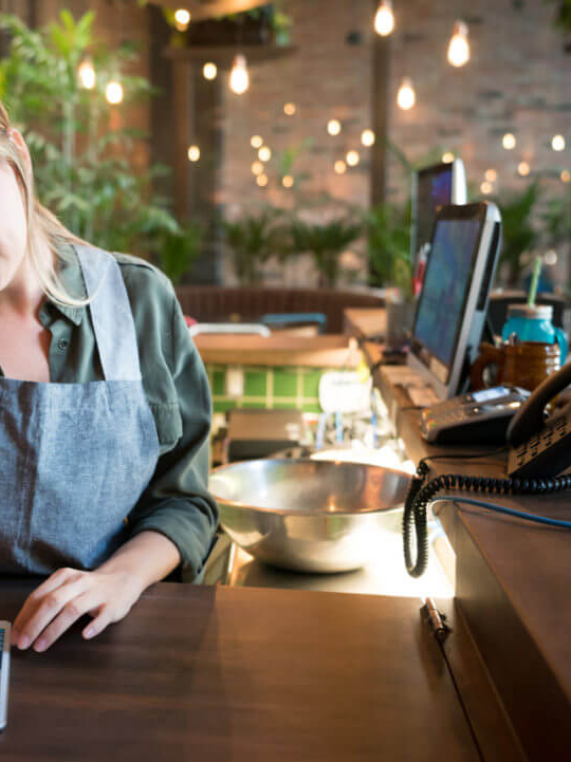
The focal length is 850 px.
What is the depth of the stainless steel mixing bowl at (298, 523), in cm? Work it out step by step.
Edges: (209, 490), (404, 503)
Actual size ≈ 30.8 cm
Size in pixels = √((404 − 209)² + (503 − 490)²) = 195 px
Distance from the camera = focal length × actual size ÷ size in pixels = 850 × 30.8 ÷ 195 = 134.3 cm
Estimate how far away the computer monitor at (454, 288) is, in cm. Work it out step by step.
Edges: (480, 201), (440, 398)
Actual size ≈ 36.8 cm
Size in pixels = √((480 − 440)² + (398 − 201)²) = 201 px
Distance from the camera = focal length × actual size ÷ size in pixels = 850 × 36.8 ÷ 201 = 155.6 cm
